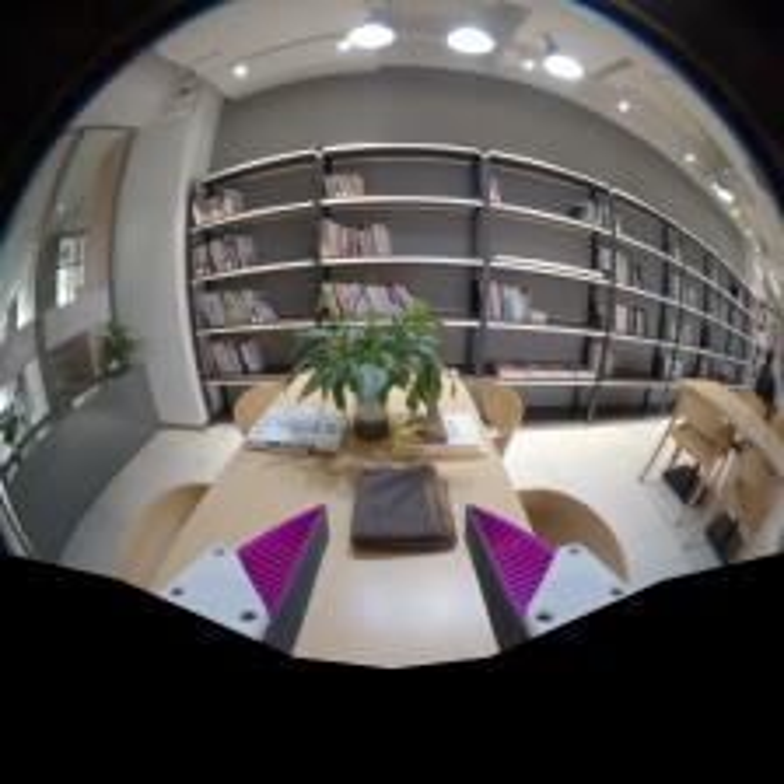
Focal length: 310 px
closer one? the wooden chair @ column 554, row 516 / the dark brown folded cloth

the dark brown folded cloth

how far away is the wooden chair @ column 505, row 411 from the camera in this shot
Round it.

112cm

